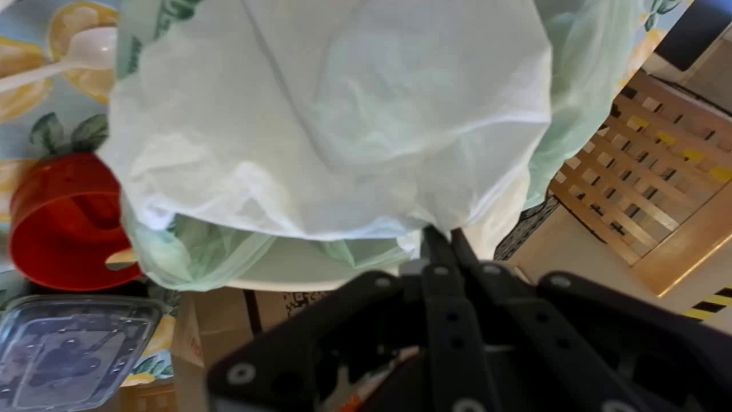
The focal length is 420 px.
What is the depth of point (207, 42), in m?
0.144
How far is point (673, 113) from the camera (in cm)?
95.6
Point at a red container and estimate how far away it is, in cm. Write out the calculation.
Location: (67, 233)
Edges: (49, 161), (82, 291)
Size in pixels = sqrt((82 - 49)^2 + (291 - 161)^2) = 134 px
Real size: about 12.6 cm
Depth = focal length * real size / size in pixels = 420 * 12.6 / 134 = 39.5 cm
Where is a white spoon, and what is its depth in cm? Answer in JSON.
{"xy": [92, 49], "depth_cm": 32.4}
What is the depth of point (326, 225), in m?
0.150
